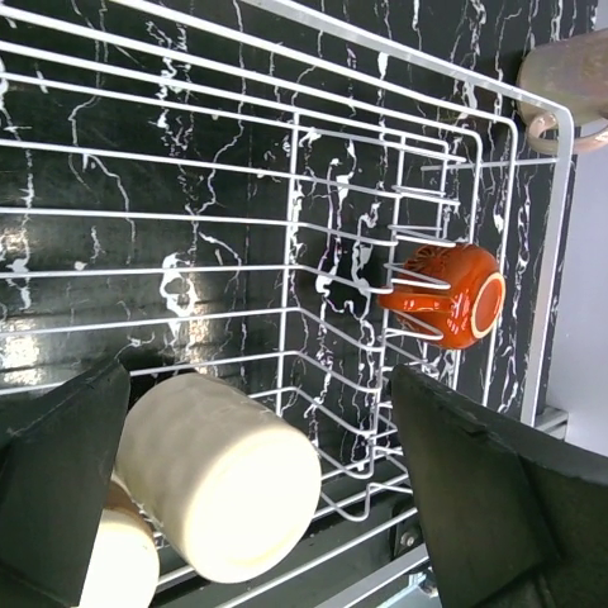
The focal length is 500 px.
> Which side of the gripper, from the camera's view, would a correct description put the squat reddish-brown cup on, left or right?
right
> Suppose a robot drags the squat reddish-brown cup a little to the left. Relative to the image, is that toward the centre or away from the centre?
toward the centre
